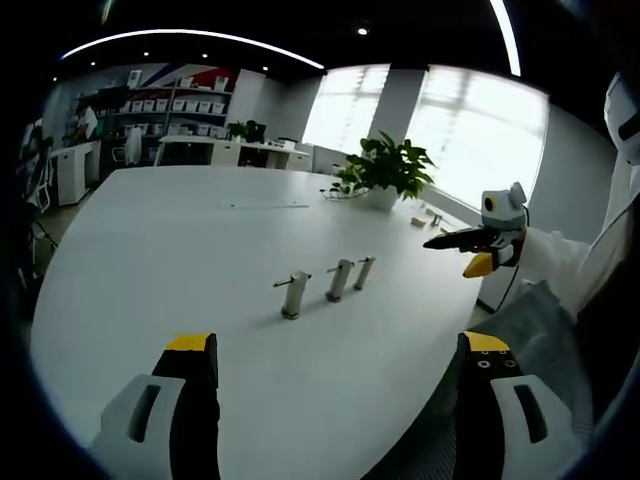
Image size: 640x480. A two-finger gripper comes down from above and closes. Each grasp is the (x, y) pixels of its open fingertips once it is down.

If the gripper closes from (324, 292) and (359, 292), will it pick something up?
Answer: No

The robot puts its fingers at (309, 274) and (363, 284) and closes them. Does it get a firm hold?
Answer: Yes

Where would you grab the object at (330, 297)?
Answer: [[322, 272], [359, 286]]

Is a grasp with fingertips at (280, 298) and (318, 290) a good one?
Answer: No

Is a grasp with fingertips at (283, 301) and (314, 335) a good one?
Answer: No

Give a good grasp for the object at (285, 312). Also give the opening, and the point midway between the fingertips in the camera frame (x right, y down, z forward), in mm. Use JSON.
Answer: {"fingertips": [[281, 287], [312, 299]], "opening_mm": 41, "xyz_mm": [-47, 60, 253]}

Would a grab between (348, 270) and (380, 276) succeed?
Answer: Yes

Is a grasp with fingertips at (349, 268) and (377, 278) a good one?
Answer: Yes

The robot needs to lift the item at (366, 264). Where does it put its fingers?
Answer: [[359, 264], [369, 282]]

